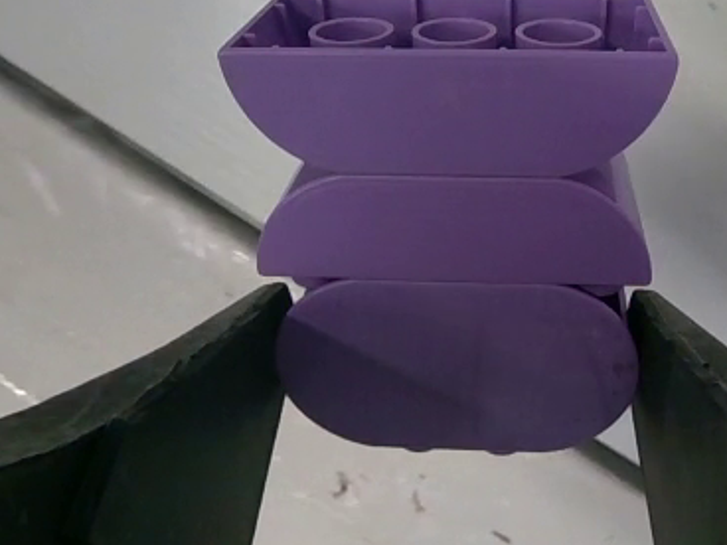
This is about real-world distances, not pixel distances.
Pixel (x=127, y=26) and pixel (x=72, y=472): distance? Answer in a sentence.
Measured point to point, pixel (x=127, y=26) and pixel (x=72, y=472) are 24.6 cm apart.
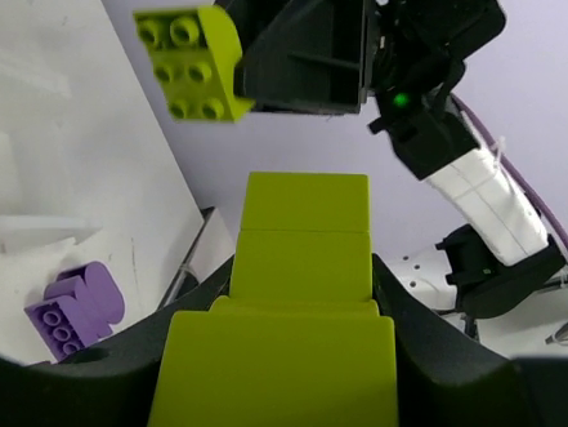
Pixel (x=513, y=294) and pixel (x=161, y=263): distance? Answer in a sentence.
Measured point to point, pixel (x=513, y=294) and pixel (x=161, y=263) are 42.4 cm apart.
